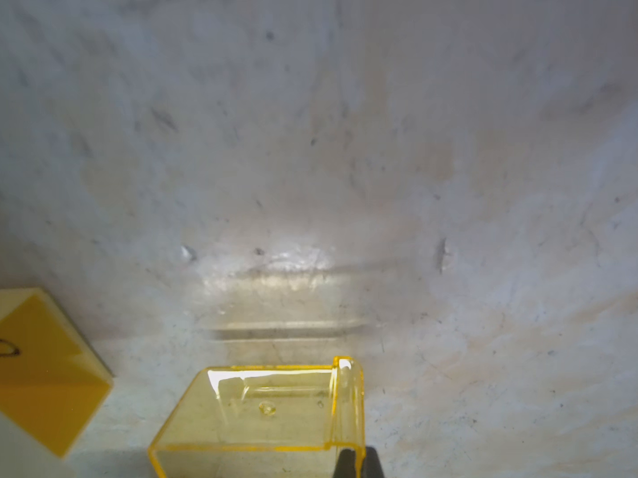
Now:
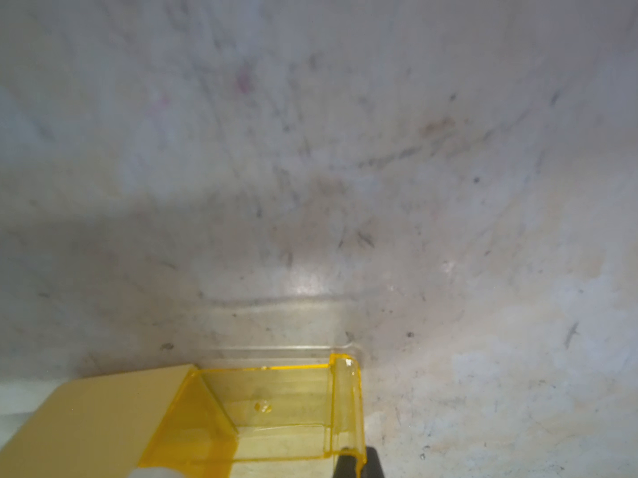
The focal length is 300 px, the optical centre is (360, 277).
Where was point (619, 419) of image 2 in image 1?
[521, 364]
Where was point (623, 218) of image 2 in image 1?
[462, 95]
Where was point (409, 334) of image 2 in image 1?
[258, 251]
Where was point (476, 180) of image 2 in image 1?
[269, 35]
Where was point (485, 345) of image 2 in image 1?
[348, 266]
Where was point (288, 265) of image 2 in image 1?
[85, 154]
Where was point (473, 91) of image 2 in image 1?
out of view
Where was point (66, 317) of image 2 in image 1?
out of view
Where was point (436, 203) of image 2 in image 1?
[230, 67]
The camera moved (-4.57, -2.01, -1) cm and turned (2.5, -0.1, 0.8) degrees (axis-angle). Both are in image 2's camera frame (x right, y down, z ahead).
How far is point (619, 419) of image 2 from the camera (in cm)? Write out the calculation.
In image 1: (521, 364)
Lens distortion: small, but non-square pixels can throw off triangulation
Estimated depth ≈ 12.7 cm
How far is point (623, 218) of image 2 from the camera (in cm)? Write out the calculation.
In image 1: (462, 95)
Lens distortion: small, but non-square pixels can throw off triangulation
Estimated depth ≈ 7.6 cm
